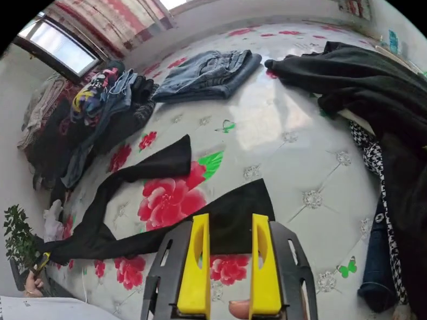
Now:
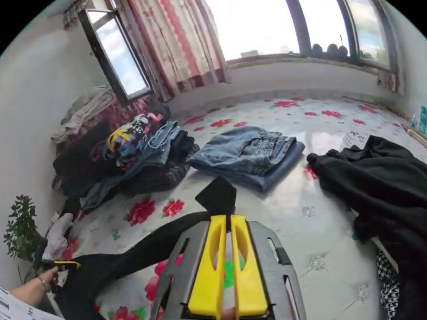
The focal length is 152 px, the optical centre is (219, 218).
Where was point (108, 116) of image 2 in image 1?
[64, 98]
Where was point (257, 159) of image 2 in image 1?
[214, 72]
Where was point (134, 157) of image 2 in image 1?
[100, 109]
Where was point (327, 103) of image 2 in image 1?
[285, 26]
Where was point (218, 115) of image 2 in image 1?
[173, 58]
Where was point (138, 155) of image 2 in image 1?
[103, 106]
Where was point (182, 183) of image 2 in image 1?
[151, 118]
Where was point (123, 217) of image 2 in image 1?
[105, 171]
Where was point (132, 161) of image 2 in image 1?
[98, 114]
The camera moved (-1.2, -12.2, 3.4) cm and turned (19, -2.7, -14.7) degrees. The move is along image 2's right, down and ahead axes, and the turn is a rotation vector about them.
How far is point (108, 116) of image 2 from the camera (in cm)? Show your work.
Match in image 1: (64, 98)
Lens distortion: too large to triangulate
Estimated depth ~ 94.0 cm
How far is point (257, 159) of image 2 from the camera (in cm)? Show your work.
Match in image 1: (214, 72)
Lens distortion: too large to triangulate
Estimated depth ~ 41.2 cm
